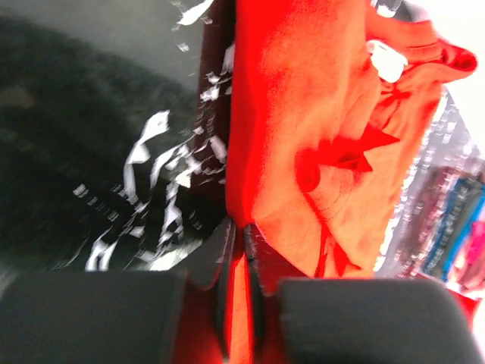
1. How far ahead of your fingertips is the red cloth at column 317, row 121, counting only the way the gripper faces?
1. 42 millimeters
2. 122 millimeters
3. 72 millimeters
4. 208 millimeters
1. 42 millimeters
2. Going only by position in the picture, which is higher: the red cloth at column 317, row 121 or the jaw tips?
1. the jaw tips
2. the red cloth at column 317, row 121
2. the red cloth at column 317, row 121
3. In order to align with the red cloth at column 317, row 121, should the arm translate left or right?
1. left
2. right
2. right
